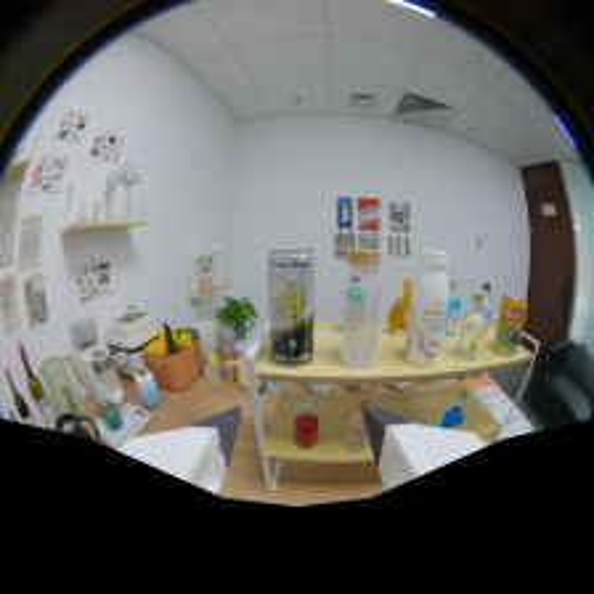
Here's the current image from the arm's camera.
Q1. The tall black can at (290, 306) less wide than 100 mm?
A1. Yep.

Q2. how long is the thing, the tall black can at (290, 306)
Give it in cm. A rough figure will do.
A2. Around 13 cm long.

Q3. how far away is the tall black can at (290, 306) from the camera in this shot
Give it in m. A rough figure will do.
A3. About 0.26 m from the camera.

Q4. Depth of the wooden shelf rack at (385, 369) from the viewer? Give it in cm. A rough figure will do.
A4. Maybe 27 cm.

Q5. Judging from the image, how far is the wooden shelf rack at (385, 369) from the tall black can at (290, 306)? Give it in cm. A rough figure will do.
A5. Somewhere around 14 cm.

